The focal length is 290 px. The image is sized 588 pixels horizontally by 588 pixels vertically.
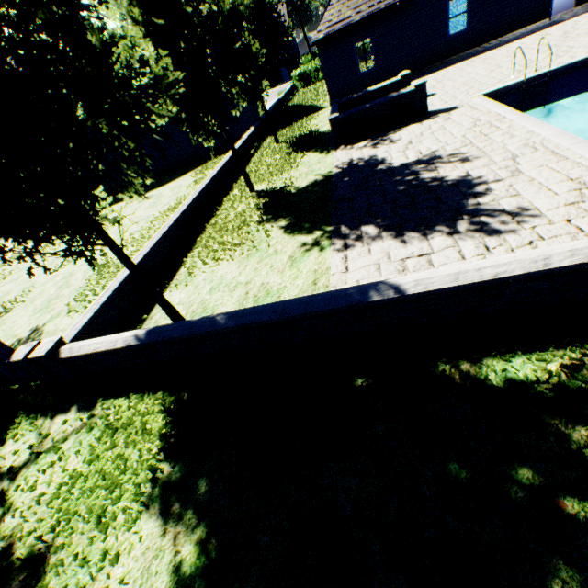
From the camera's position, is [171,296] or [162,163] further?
[162,163]

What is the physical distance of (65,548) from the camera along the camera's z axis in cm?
350

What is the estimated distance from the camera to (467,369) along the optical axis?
3.39 m

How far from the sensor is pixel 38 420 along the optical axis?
5523mm

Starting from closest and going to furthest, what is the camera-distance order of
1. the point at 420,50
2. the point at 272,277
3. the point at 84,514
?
the point at 84,514
the point at 272,277
the point at 420,50

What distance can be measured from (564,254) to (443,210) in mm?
3108

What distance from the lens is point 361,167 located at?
364 inches

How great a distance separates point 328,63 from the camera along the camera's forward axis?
58.9 feet

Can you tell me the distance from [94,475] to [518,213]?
776 centimetres

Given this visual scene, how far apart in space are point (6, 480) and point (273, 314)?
506 cm

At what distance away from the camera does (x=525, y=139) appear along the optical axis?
22.6 feet

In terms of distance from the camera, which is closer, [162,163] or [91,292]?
[91,292]

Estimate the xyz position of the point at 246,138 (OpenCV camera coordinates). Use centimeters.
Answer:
(-274, -900, 1700)

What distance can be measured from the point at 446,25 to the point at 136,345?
881 inches

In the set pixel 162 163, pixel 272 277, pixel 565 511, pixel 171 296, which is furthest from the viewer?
pixel 162 163

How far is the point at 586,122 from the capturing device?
34.3 ft

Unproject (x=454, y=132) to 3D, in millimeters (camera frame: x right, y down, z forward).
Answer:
(4742, -4769, 8695)

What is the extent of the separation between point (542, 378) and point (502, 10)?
22.1 meters

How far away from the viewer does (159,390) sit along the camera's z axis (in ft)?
16.1

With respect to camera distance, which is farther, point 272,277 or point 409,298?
point 272,277

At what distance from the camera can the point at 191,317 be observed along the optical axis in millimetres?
6293

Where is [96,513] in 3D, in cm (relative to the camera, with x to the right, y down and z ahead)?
(-247, 273, 367)

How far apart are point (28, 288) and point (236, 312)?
43.5ft
